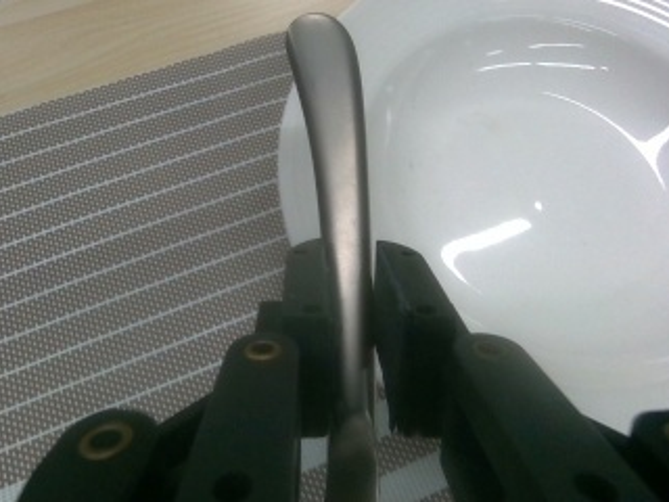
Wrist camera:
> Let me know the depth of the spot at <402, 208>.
18 centimeters
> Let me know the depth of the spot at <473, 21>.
20 centimeters
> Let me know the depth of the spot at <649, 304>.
18 centimeters
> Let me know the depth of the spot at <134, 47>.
23 centimeters
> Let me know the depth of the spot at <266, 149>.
20 centimeters
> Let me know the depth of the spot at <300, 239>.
15 centimeters
